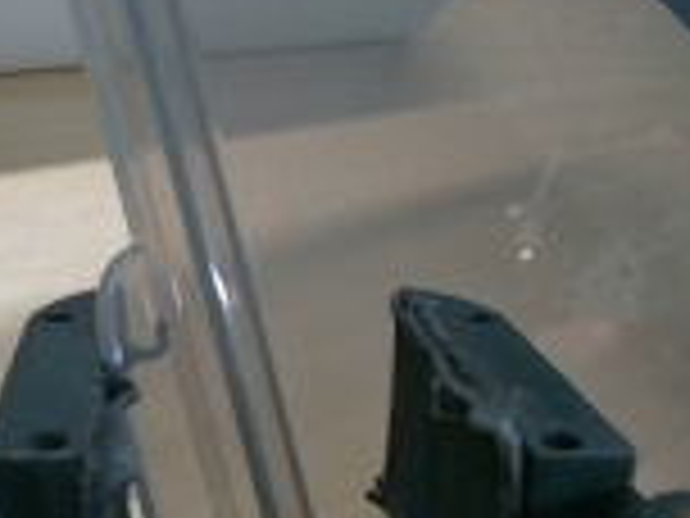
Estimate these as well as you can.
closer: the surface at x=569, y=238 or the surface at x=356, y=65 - the surface at x=356, y=65
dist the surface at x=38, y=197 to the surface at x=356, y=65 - 0.091 metres
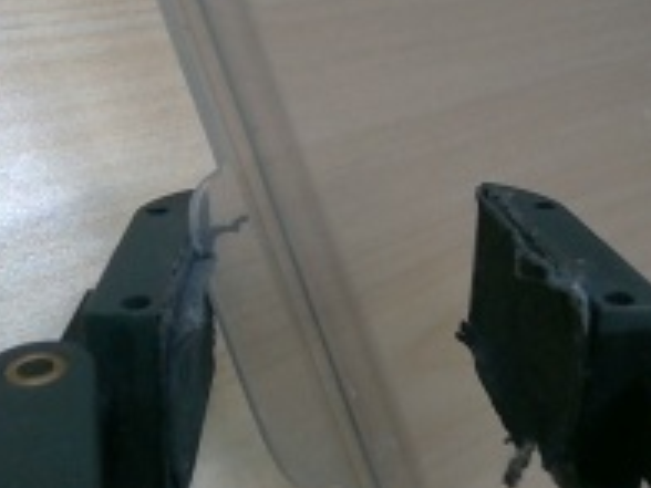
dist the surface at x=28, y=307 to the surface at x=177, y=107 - 0.042 metres
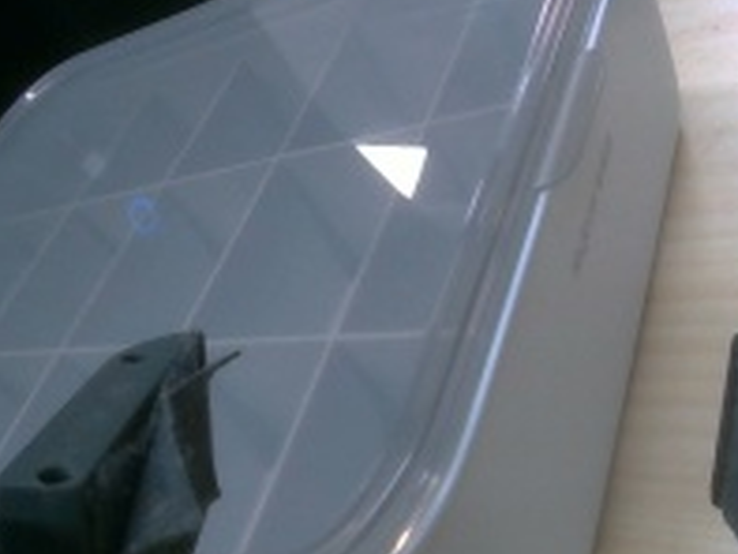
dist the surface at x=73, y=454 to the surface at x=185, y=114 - 0.270 metres
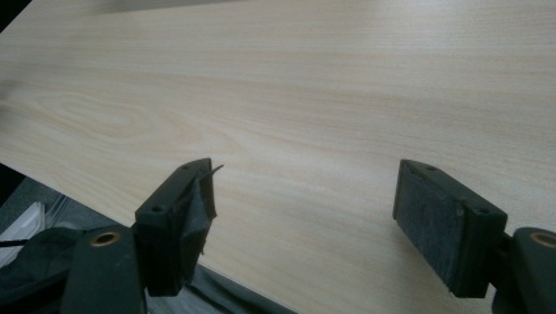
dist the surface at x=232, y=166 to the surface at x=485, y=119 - 0.123 metres
